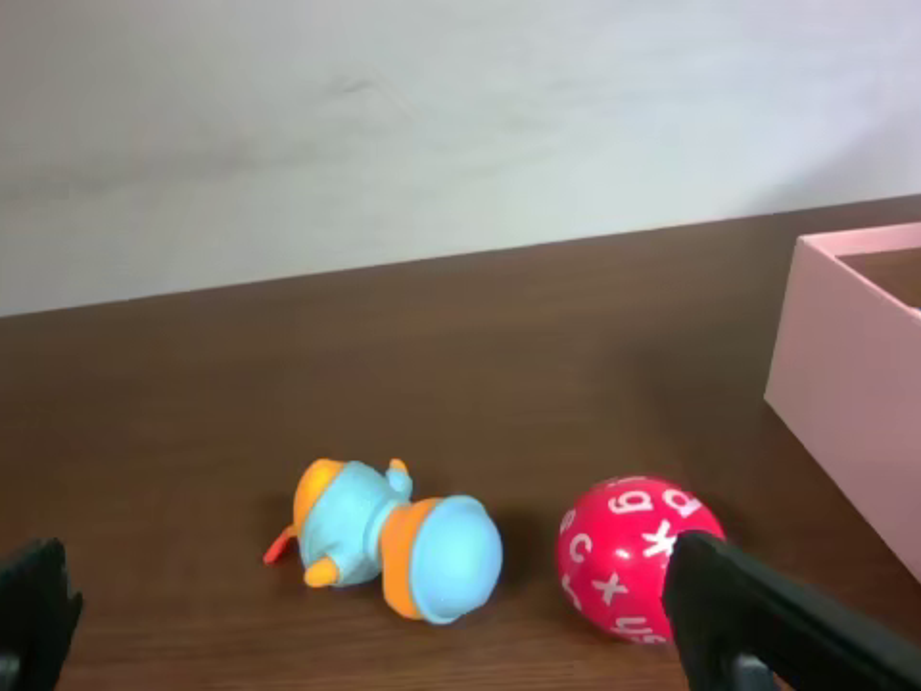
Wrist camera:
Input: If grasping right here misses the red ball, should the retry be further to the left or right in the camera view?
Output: right
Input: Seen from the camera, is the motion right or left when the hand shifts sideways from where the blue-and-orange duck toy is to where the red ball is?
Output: right
